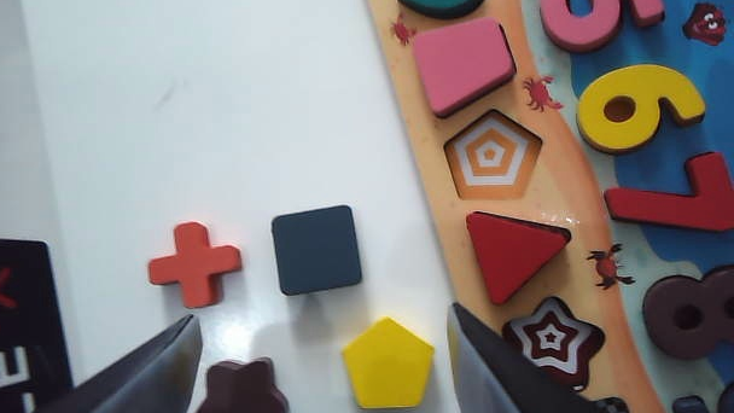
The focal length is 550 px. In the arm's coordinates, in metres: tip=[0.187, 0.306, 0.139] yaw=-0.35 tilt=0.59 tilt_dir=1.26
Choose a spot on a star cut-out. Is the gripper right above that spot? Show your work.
Star cut-out: pixel (244, 401)
Where the gripper would land: (329, 322)
Gap right in the image: about -0.029 m
Gap up in the image: about -0.031 m
Image right, in the arm's axes = (cos(yaw), sin(yaw)) = (cos(-0.35), sin(-0.35)) = (0.939, -0.343)
Image up, in the arm's axes = (-sin(yaw), cos(yaw)) = (0.343, 0.939)
Move = gap right * image right + gap up * image up = -0.029 * (0.939, -0.343) + (-0.031) * (0.343, 0.939) = (-0.038, -0.019) m
New position = tip + move = (0.187, 0.306) + (-0.038, -0.019) = (0.149, 0.287) m
Length of the move = sqrt((-0.038)^2 + (-0.019)^2) = 0.042 m
Lined up (within 0.02 m)? 0.042 >= 0.02, so no
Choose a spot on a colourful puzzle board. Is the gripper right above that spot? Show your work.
Colourful puzzle board: pixel (569, 175)
Where the gripper would land: (329, 322)
Gap right in the image: about 0.086 m
Gap up in the image: about 0.060 m
Image right, in the arm's axes = (cos(yaw), sin(yaw)) = (cos(-0.35), sin(-0.35)) = (0.939, -0.343)
Image up, in the arm's axes = (-sin(yaw), cos(yaw)) = (0.343, 0.939)
Move = gap right * image right + gap up * image up = 0.086 * (0.939, -0.343) + 0.060 * (0.343, 0.939) = (0.101, 0.027) m
New position = tip + move = (0.187, 0.306) + (0.101, 0.027) = (0.288, 0.333) m
Length of the move = sqrt(0.101^2 + 0.027^2) = 0.105 m
Lined up (within 0.02 m)? 0.105 >= 0.02, so no
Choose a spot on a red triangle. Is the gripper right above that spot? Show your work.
Red triangle: pixel (512, 248)
Where the gripper would land: (329, 322)
Gap right in the image: about 0.065 m
Gap up in the image: about 0.032 m
Image right, in the arm's axes = (cos(yaw), sin(yaw)) = (cos(-0.35), sin(-0.35)) = (0.939, -0.343)
Image up, in the arm's axes = (-sin(yaw), cos(yaw)) = (0.343, 0.939)
Move = gap right * image right + gap up * image up = 0.065 * (0.939, -0.343) + 0.032 * (0.343, 0.939) = (0.072, 0.008) m
New position = tip + move = (0.187, 0.306) + (0.072, 0.008) = (0.259, 0.314) m
Length of the move = sqrt(0.072^2 + 0.008^2) = 0.072 m
Lined up (within 0.02 m)? 0.072 >= 0.02, so no
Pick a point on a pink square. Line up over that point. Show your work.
Pink square: pixel (464, 59)
Where the gripper would land: (329, 322)
Gap right in the image: about 0.044 m
Gap up in the image: about 0.103 m
Image right, in the arm's axes = (cos(yaw), sin(yaw)) = (cos(-0.35), sin(-0.35)) = (0.939, -0.343)
Image up, in the arm's axes = (-sin(yaw), cos(yaw)) = (0.343, 0.939)
Move = gap right * image right + gap up * image up = 0.044 * (0.939, -0.343) + 0.103 * (0.343, 0.939) = (0.077, 0.082) m
New position = tip + move = (0.187, 0.306) + (0.077, 0.082) = (0.264, 0.388) m
Length of the move = sqrt(0.077^2 + 0.082^2) = 0.112 m
Lined up to begin with (within 0.02 m)? 0.112 >= 0.02, so no
